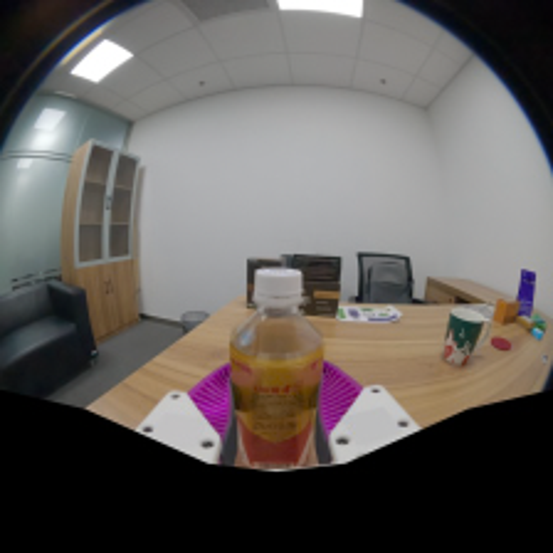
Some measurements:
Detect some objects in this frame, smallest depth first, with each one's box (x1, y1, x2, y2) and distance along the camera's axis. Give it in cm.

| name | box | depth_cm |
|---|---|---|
| white green packet | [336, 306, 402, 323] | 57.6 |
| black box | [247, 257, 284, 309] | 60.5 |
| black office chair | [356, 252, 425, 304] | 123.8 |
| trash can | [180, 311, 210, 333] | 173.3 |

